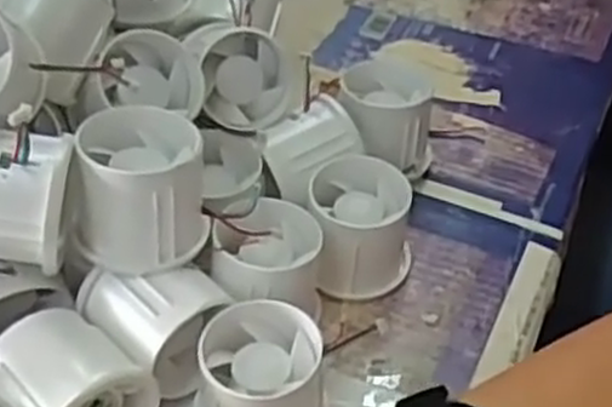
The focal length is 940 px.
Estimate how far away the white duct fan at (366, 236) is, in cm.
47.1
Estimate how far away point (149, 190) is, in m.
0.38
